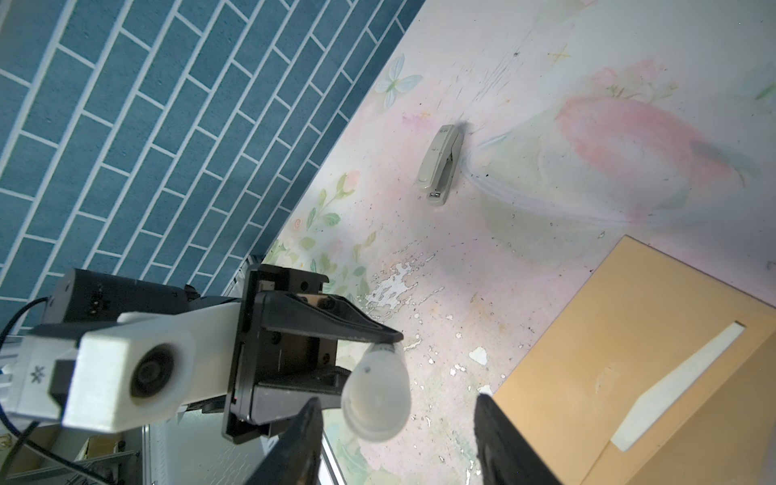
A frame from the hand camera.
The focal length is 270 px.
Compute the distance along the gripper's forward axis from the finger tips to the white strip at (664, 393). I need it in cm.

~9.0 cm

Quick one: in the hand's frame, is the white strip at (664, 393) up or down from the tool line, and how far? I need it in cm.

down 11.1 cm

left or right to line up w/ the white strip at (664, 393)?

right

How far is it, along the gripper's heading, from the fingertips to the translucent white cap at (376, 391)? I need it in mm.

~6 mm

